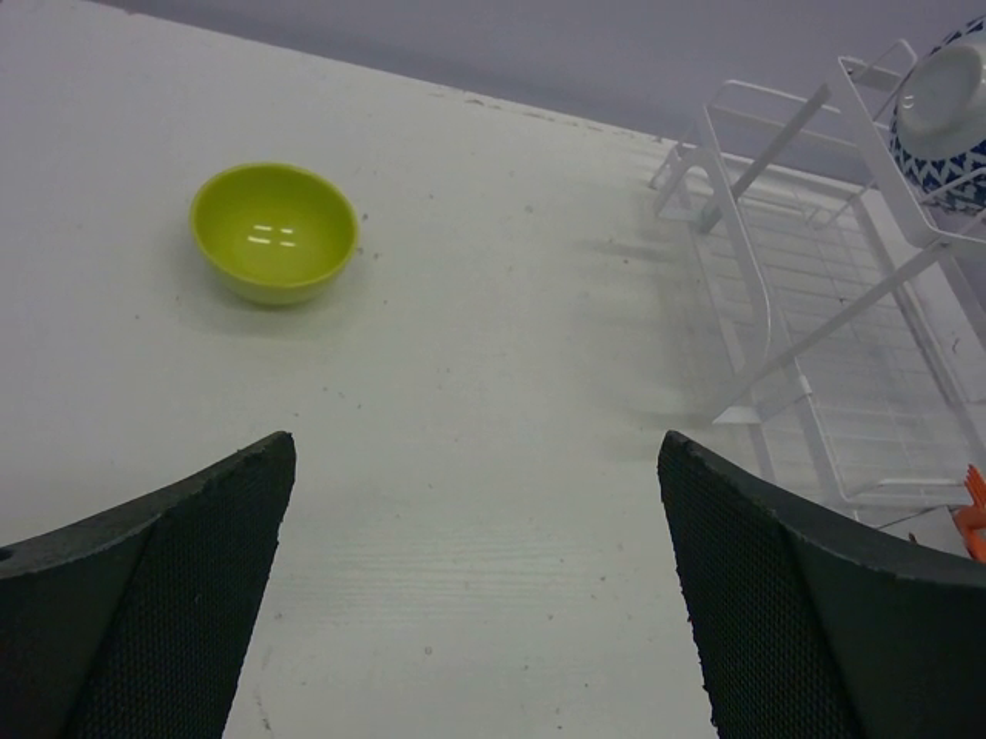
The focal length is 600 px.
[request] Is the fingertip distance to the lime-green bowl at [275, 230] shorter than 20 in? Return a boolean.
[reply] true
